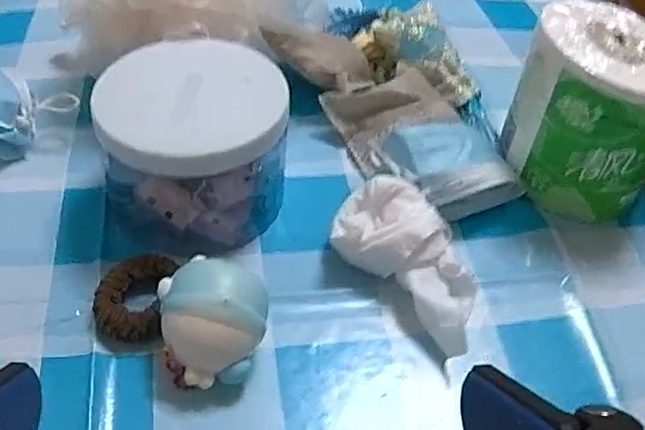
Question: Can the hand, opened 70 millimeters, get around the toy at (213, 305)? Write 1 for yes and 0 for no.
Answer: 1

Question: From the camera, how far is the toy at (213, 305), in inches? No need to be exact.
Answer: ~10 inches

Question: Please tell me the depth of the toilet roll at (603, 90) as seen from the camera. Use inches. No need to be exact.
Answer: ~12 inches

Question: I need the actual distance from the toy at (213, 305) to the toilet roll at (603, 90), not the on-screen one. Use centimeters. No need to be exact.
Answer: ~22 centimeters

